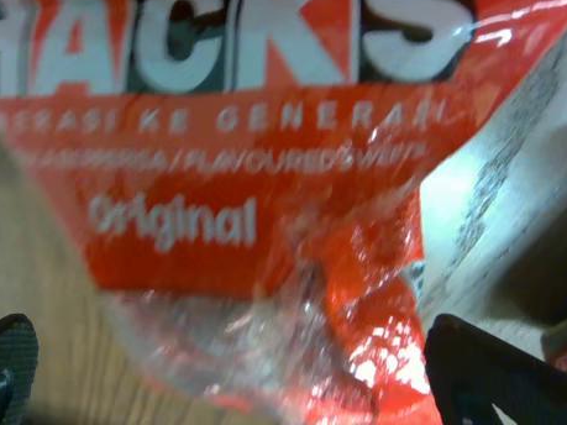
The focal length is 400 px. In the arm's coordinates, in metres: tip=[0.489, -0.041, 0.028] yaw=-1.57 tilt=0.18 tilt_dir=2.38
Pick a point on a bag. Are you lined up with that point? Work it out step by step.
Bag: pixel (229, 115)
Going straight down, the gripper lands at: (245, 248)
Offset right in the picture ≈ 0.000 m
Offset up in the picture ≈ 0.059 m
Picture right, in the arm's axes = (cos(yaw), sin(yaw)) = (cos(-1.57), sin(-1.57)) = (0.001, -1.000)
Picture up, in the arm's axes = (-sin(yaw), cos(yaw)) = (1.000, 0.001)
Move = offset right · picture right + offset up · picture up = 0.000 · (0.001, -1.000) + 0.059 · (1.000, 0.001) = (0.059, 0.000) m
Target = tip + move = (0.489, -0.041) + (0.059, 0.000) = (0.548, -0.041) m
Distance to move = √(0.059² + 0.000²) = 0.059 m
Lined up (within 0.02 m)? 0.059 ≥ 0.02, so no
